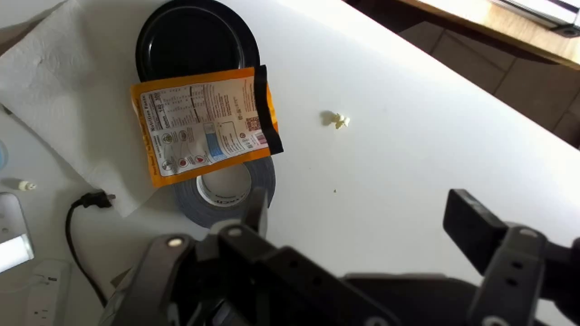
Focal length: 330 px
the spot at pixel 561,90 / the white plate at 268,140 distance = No white plate visible
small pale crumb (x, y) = 340,119
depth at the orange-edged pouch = 18 in
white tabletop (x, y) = 408,154
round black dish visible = 1
